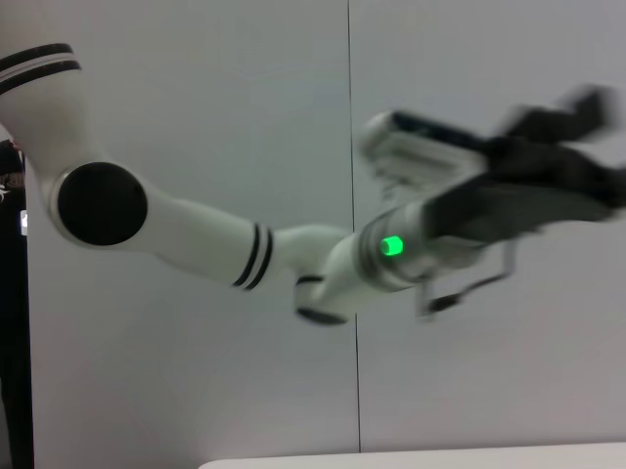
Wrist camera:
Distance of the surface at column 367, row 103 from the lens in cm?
Roughly 75.8 cm
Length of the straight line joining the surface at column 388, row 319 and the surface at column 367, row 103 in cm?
Roughly 28.8 cm
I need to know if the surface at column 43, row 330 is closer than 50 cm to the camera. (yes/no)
No
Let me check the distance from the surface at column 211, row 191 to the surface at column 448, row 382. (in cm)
Roughly 40.7 cm
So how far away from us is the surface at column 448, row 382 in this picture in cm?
Roughly 80.8 cm
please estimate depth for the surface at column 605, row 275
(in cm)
Roughly 81.1 cm
